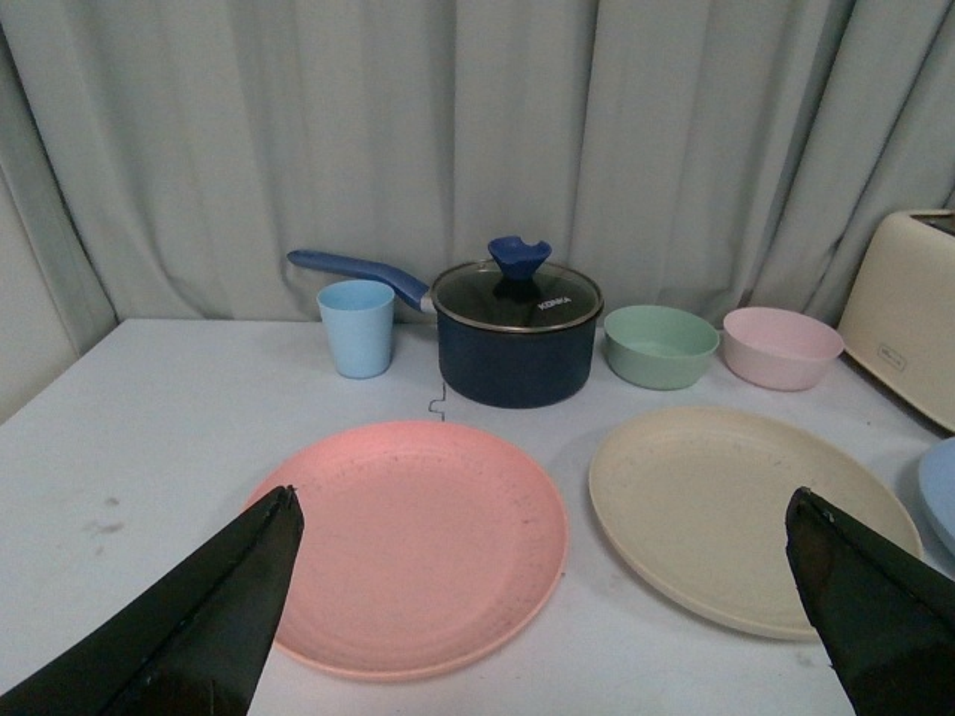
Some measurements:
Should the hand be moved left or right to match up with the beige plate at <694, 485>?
right
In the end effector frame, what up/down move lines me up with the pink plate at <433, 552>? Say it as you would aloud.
twenty-five centimetres down
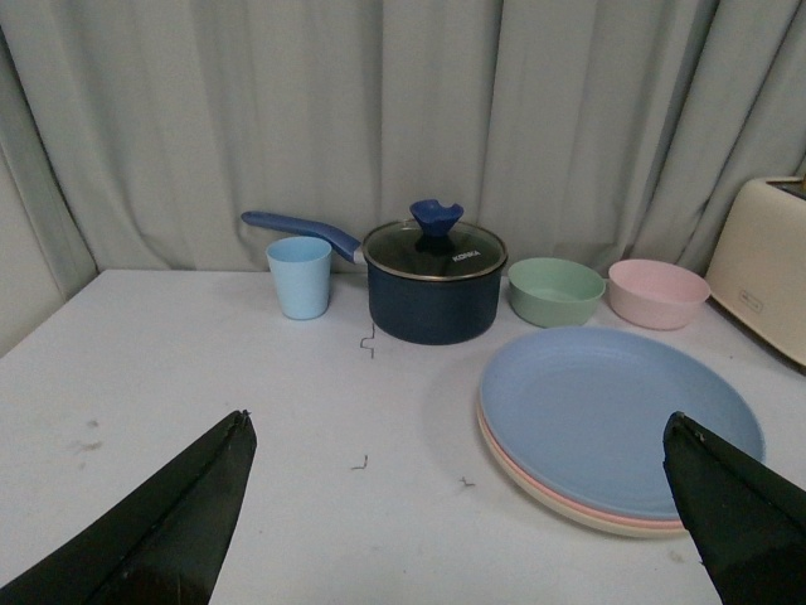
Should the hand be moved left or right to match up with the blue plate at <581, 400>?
right
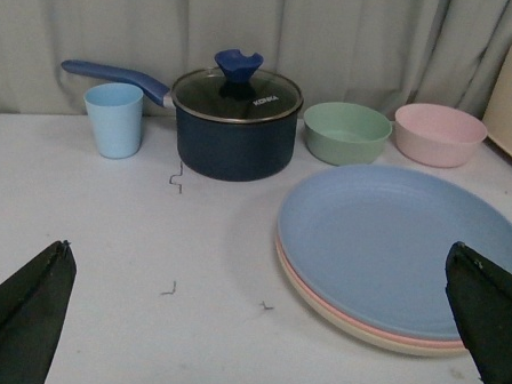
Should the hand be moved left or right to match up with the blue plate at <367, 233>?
right
